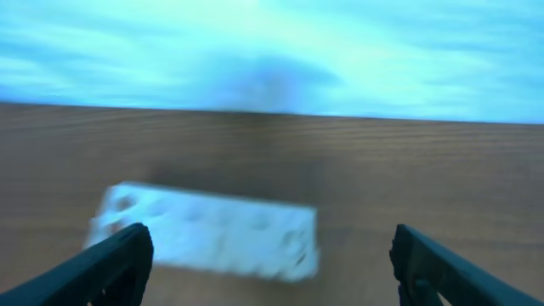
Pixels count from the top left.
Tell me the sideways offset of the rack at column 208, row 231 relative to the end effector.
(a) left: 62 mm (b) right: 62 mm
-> a
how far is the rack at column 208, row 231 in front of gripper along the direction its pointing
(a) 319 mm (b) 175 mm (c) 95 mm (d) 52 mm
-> c
